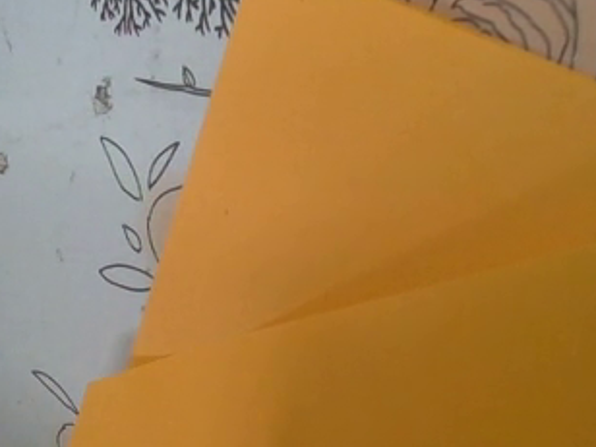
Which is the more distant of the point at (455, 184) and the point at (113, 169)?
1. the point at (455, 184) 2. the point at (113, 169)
2
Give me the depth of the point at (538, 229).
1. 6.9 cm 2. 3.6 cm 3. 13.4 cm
1
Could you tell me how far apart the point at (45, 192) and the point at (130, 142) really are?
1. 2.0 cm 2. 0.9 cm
1
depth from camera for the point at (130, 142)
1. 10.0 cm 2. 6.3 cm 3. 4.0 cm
1
